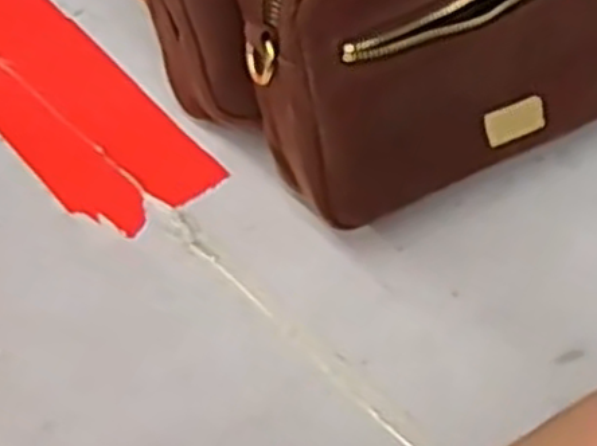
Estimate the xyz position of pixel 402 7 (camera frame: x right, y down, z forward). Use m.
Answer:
(0.039, -0.082, 0.361)

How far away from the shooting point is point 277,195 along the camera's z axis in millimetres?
448

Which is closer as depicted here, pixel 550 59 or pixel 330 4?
pixel 330 4

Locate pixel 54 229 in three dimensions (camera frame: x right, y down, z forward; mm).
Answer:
(-110, 2, 438)

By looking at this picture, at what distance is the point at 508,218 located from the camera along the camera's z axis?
43.9 cm

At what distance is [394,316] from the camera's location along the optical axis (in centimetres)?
41.6

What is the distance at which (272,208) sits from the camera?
443mm

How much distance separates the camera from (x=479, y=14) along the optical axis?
14.68 inches

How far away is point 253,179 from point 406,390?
0.405 feet

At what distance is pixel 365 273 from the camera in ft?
1.405

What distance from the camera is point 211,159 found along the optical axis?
18.08 inches

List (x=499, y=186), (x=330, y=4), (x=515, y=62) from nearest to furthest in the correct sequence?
(x=330, y=4), (x=515, y=62), (x=499, y=186)

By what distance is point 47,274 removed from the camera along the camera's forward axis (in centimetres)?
42.4

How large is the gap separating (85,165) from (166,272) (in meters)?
0.072

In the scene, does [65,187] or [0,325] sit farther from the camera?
[65,187]

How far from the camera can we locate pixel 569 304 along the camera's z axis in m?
0.412

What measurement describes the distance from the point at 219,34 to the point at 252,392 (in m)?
0.153

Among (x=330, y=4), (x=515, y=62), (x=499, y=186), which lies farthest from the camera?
(x=499, y=186)

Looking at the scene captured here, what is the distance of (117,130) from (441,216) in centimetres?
16.1

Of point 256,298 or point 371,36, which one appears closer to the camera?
point 371,36

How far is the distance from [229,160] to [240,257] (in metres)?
0.055

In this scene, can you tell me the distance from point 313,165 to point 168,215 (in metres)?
0.083

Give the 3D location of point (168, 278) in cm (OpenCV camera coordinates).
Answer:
(-5.6, 2.4, 42.1)
